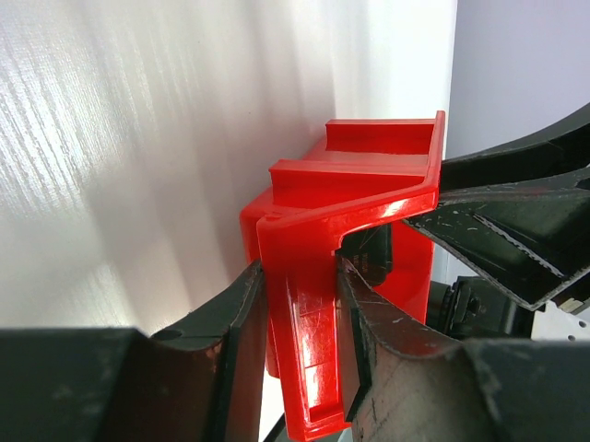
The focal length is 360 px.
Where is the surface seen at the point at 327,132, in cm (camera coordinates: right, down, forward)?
(1.9, -6.1, 24.7)

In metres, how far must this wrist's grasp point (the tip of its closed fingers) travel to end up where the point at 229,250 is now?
0.07

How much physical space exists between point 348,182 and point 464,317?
0.30 metres

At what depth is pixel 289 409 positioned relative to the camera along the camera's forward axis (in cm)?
16.3

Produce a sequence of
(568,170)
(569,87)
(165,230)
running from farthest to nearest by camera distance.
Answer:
1. (569,87)
2. (568,170)
3. (165,230)

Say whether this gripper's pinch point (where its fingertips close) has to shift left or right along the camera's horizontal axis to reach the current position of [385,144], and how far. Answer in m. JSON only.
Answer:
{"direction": "right", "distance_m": 0.054}

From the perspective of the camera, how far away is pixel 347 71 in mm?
273

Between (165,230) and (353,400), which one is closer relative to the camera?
(353,400)

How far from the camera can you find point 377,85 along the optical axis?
12.79 inches

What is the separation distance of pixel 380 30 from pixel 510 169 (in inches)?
7.31

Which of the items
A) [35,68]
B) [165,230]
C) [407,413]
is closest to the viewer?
[407,413]

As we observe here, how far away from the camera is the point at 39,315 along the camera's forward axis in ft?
0.41

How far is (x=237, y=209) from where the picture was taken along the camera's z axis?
200mm

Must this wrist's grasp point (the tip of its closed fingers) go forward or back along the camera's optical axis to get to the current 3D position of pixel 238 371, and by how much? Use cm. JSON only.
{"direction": "back", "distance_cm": 7.5}

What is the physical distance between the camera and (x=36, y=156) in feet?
0.38

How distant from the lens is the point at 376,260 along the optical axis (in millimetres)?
238

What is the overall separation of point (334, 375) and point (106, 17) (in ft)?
0.55

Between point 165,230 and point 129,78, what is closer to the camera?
point 129,78

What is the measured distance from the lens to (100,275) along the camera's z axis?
140mm

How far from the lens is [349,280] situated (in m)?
0.11

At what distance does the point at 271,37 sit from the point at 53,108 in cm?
12.1

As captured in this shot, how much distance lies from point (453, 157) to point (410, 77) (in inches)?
11.50

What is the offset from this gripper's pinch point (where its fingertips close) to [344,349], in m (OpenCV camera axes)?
(0.013, 0.020, -0.038)

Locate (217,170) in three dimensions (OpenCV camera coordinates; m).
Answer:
(-0.042, -0.026, 0.182)

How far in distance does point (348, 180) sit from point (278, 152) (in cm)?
7.0

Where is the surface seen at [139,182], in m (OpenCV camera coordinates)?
(-0.066, -0.016, 0.147)

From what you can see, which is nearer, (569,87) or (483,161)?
(483,161)
